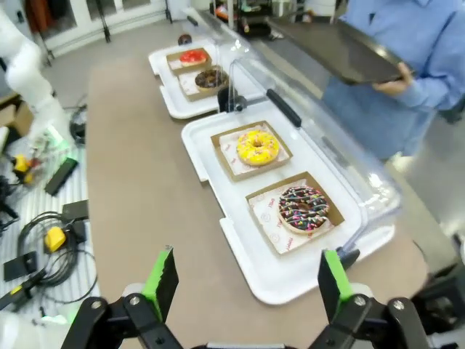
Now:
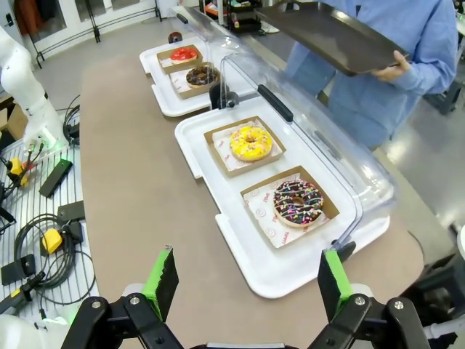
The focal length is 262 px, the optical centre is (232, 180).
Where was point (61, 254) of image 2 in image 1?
[64, 252]
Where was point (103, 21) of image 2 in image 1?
[114, 21]
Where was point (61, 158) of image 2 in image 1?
[67, 157]
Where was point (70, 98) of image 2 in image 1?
[77, 97]
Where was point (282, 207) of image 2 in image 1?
[287, 213]
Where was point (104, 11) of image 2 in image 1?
[115, 11]
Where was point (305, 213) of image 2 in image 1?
[310, 219]
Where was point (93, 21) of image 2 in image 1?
[103, 21]
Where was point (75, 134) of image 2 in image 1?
[81, 133]
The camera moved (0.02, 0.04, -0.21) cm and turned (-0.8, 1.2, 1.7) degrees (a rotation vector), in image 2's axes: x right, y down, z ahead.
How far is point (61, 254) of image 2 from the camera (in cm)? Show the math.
Same point in image 1: (64, 252)
Lens distortion: too large to triangulate
Depth ≈ 59.1 cm
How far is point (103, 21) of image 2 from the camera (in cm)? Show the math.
Same point in image 1: (114, 21)
Lens distortion: too large to triangulate
Depth ≈ 298.9 cm
